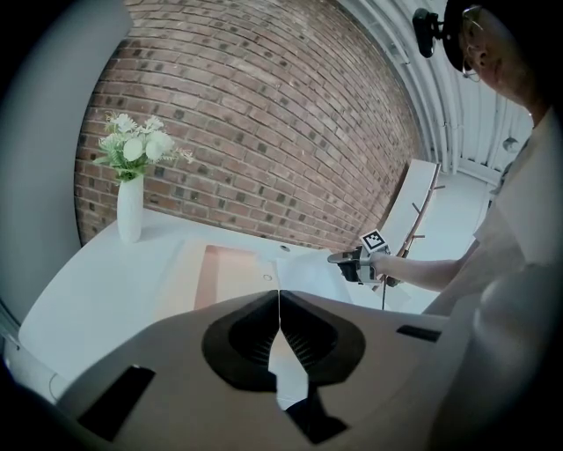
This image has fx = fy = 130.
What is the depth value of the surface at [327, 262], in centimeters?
roughly 44.6cm

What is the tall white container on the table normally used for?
It is a vase, normally used for holding flowers.

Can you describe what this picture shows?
A wide-angle view past a gripper's dark fingers shows a white table with a vase of white flowers, a brick wall behind it, and a person at the right holding a device with a black-and-white square marker.

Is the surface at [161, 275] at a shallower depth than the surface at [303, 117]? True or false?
true

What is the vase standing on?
The white table.

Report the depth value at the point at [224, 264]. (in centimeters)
roughly 39.6cm

